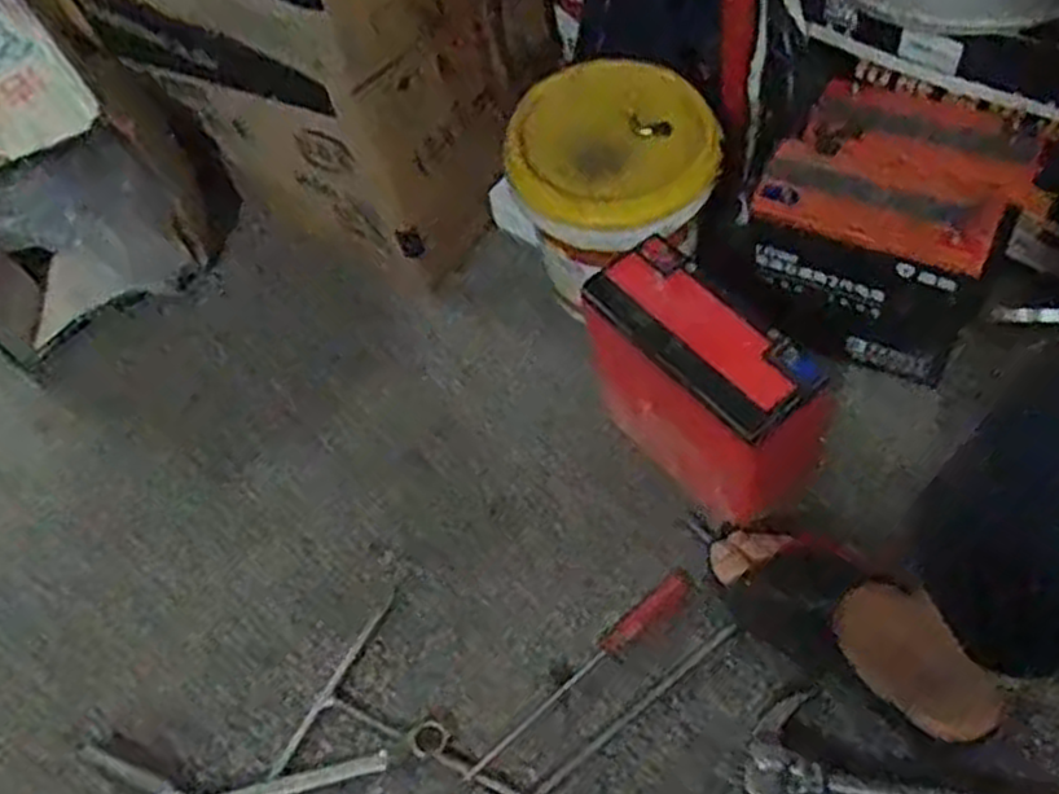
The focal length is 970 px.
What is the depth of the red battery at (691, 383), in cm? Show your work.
Edge pixels: (596, 273), (806, 484)
Physical size ≈ 23.5 cm
Apparent size = √((806 − 596)² + (484 − 273)²) = 298 px
Distance from the camera = focal length × physical size / apparent size = 970 × 23.5 / 298 = 76.5 cm
